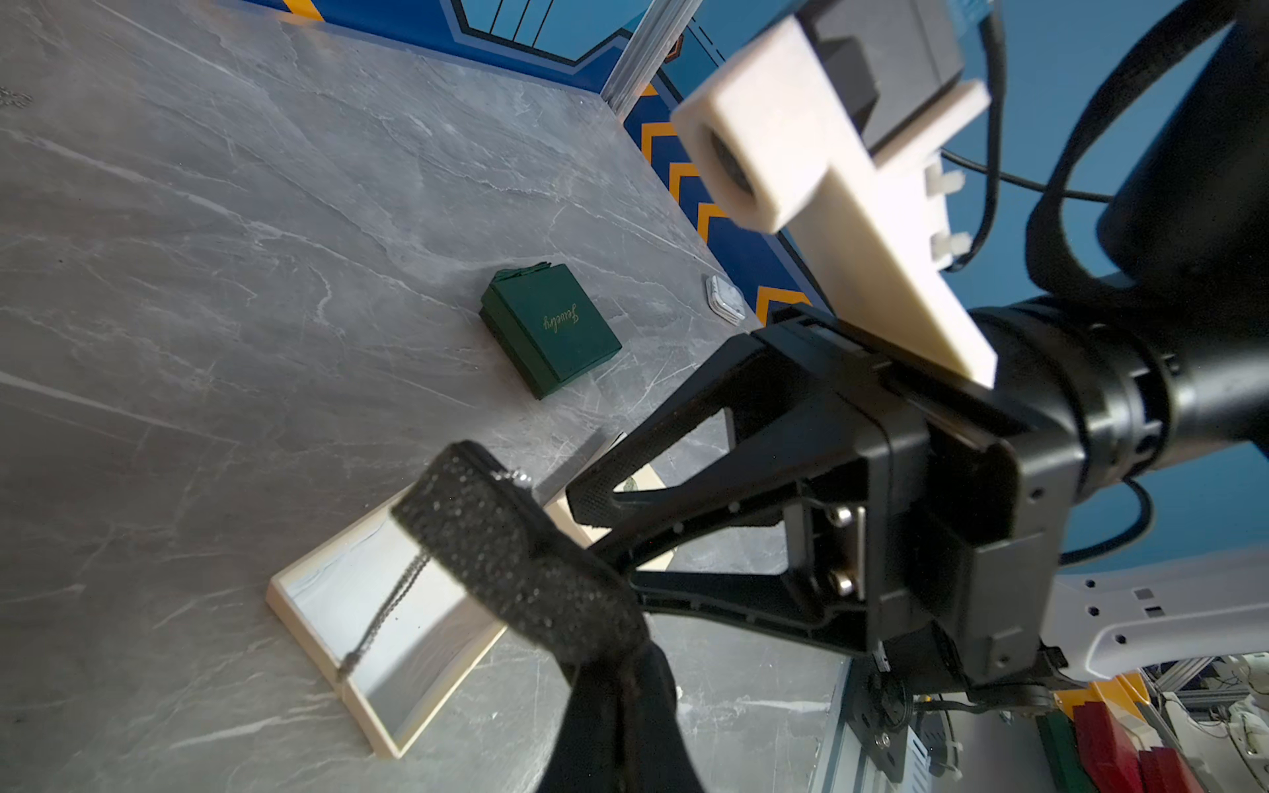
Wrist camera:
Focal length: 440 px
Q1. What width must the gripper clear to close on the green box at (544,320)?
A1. 0.083 meters

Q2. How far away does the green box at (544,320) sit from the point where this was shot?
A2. 0.336 meters

